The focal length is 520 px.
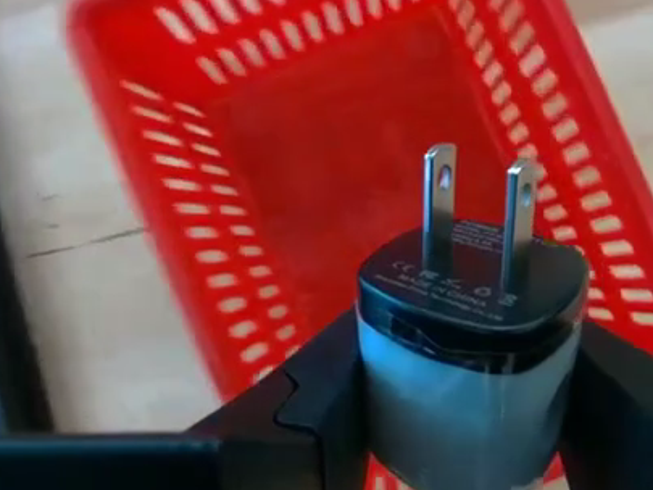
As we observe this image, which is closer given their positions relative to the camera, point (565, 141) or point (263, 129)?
point (565, 141)

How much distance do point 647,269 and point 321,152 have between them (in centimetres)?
11.3

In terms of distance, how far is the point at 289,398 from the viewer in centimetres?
6.8

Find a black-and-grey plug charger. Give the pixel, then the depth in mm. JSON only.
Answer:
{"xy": [469, 294], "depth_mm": 72}

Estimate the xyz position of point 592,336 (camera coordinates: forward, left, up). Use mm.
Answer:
(82, -44, -15)

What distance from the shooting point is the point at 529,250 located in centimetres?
7.8

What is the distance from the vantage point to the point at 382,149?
0.19 metres

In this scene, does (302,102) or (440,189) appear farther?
(302,102)

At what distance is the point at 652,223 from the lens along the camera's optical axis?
4.81 inches

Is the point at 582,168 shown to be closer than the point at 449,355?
No

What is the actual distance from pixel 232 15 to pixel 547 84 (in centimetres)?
9.6

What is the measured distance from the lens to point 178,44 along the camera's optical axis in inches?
6.51

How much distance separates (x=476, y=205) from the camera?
0.18 metres

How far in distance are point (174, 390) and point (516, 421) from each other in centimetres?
14.8

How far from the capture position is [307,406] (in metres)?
0.07

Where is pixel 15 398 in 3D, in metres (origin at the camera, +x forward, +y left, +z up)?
(0.191, 0.103, -0.052)

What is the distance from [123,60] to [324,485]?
0.431 ft

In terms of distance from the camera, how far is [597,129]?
12.6cm
